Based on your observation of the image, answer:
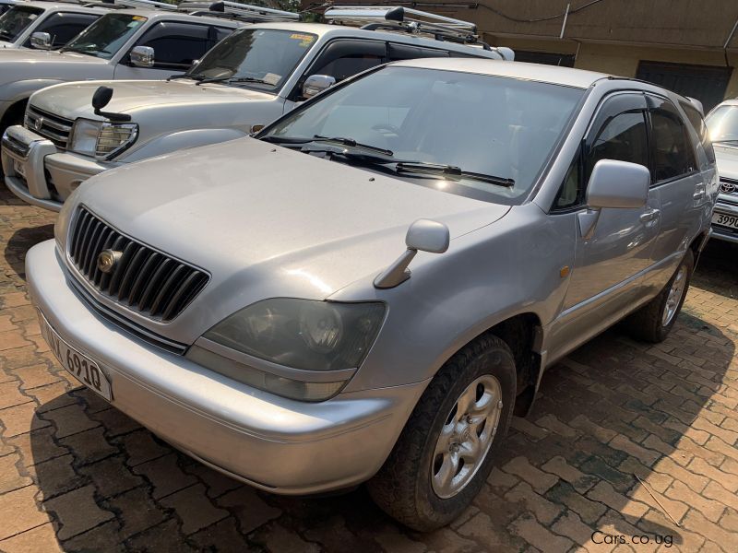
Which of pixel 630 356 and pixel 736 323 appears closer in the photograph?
pixel 630 356

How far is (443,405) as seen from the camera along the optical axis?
217cm

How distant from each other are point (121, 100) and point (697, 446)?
177 inches

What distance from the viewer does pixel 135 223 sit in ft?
7.56

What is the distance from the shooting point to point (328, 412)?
1.88 metres

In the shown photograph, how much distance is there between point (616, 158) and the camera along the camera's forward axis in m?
3.24

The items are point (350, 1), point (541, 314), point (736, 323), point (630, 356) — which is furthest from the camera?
point (350, 1)

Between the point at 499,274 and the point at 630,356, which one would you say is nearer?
the point at 499,274

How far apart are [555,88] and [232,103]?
275 centimetres

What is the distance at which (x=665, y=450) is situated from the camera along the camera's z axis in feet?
11.0

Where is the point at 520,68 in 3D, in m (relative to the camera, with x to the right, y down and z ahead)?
(0.83, -1.14, 3.43)

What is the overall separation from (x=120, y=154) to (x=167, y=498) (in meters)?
2.74

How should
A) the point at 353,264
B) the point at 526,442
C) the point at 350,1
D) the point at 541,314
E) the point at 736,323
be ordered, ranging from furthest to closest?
the point at 350,1
the point at 736,323
the point at 526,442
the point at 541,314
the point at 353,264

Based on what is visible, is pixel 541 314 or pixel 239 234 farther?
pixel 541 314

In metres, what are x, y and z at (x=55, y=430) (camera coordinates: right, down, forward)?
(-1.38, 0.68, 2.76)

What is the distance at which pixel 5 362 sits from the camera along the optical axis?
10.6ft

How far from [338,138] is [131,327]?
4.98 feet

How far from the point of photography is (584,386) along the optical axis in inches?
154

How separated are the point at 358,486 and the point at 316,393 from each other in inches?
18.5

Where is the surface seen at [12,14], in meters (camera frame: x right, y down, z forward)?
(-5.02, -3.69, 8.81)

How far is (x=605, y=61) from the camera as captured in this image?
48.8 ft

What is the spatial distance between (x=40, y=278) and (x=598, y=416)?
296cm

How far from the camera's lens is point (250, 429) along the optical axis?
1829 millimetres
